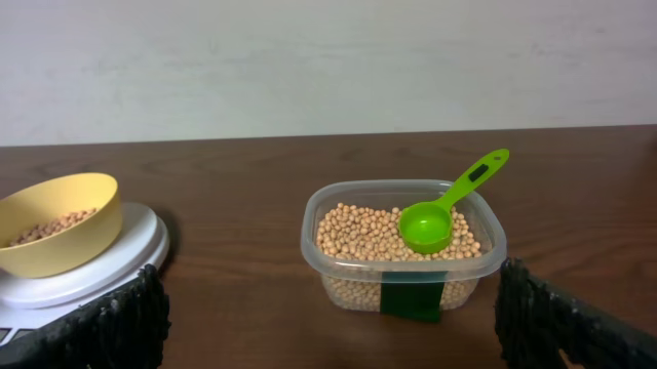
Tell me the distance from the viewpoint to the green scoop seen at column 431, row 220. 28.9 centimeters
Measure the sideways offset of the green scoop seen at column 431, row 220 from the jaws. right: 9.1 centimeters
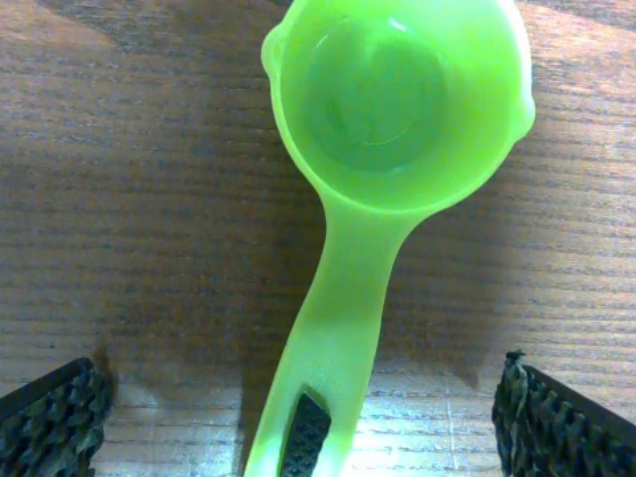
Tell me the distance from the viewpoint to the scoop seen at column 388, row 92. 9.5 centimeters
Measure the sideways offset of the scoop seen at column 388, row 92 from the jaws. right: 1.9 centimeters
